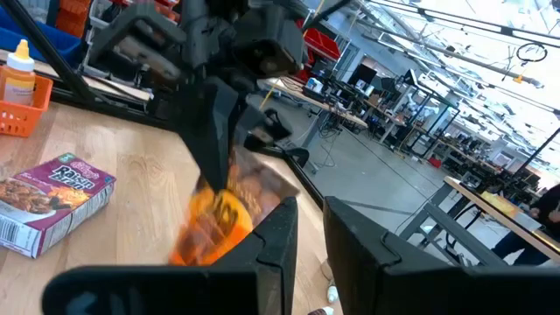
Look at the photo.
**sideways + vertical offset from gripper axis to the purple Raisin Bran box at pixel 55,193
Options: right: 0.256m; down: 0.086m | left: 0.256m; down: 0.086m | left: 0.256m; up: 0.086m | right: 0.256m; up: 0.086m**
left: 0.256m; down: 0.086m

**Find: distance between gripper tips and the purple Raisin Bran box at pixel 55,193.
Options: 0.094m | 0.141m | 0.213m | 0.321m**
0.321m

